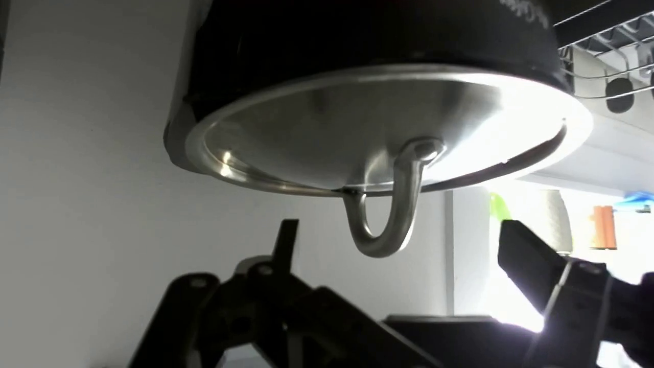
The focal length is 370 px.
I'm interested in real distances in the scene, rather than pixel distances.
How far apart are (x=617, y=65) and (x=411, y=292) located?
1.763 ft

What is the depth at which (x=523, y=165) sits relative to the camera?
18.1cm

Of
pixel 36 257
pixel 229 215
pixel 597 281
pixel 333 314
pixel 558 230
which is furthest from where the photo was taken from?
pixel 558 230

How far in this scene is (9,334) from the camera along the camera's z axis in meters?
0.290

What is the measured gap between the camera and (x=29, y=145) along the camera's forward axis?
0.294 meters

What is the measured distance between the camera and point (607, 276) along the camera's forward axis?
11.3cm

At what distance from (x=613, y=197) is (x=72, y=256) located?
0.866 meters

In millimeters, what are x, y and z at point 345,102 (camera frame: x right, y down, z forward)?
(6, -30, 134)

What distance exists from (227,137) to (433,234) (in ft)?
1.330

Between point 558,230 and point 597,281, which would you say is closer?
point 597,281

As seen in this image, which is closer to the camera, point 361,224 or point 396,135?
point 396,135

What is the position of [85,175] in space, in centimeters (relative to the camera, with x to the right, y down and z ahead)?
(-20.4, -0.8, 31.4)

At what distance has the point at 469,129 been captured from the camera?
0.149 metres

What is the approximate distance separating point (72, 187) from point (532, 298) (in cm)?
33.6

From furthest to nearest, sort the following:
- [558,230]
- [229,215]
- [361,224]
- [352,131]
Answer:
[558,230] → [229,215] → [361,224] → [352,131]

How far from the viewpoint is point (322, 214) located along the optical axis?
42.8cm

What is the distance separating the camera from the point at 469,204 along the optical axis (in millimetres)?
554

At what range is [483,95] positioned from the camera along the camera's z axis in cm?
12.7

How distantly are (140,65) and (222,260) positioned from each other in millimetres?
195

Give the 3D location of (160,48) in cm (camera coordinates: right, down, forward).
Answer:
(-15.6, -12.7, 34.8)

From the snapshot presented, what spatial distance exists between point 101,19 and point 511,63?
341 millimetres

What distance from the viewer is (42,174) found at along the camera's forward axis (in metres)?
0.299
